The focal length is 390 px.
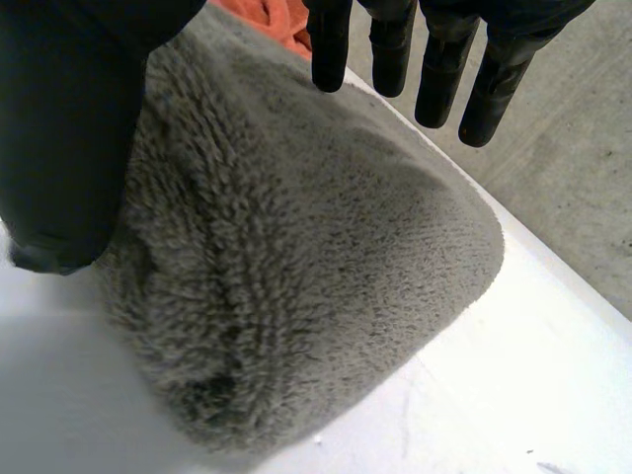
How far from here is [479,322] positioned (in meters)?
0.243

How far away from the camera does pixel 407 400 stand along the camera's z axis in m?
0.155

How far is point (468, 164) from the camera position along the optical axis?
68.4 cm

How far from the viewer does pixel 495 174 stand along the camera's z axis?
0.658 m

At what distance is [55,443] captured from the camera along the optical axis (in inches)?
3.79

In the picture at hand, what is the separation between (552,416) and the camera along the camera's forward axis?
0.685ft

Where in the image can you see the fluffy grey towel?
[296, 276]

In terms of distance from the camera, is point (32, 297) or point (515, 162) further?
point (515, 162)

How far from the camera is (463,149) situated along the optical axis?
687 millimetres

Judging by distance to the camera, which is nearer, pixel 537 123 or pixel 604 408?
pixel 604 408

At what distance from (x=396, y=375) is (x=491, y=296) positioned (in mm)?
158

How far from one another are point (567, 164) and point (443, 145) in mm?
198

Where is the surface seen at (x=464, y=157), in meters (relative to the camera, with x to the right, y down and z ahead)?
(0.269, -0.135, 0.687)

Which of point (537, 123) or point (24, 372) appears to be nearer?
point (24, 372)

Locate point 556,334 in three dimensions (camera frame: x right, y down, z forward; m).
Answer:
(0.195, 0.080, 0.308)

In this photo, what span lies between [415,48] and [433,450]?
73.7 centimetres

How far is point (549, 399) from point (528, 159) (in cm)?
50.5

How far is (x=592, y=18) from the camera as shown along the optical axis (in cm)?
56.3
